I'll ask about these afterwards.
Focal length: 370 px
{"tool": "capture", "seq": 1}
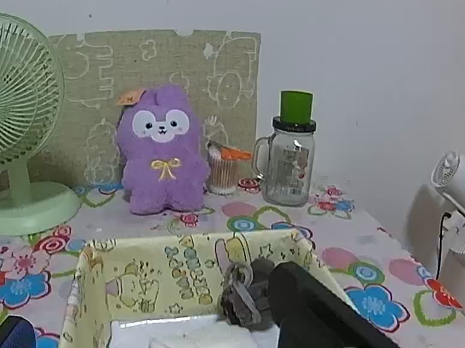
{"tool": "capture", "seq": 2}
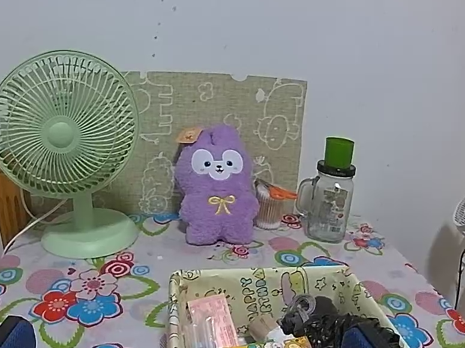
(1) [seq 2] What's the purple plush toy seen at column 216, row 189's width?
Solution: 13.4 centimeters.
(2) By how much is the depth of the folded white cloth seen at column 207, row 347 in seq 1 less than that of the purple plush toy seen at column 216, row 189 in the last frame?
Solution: 34.2 centimeters.
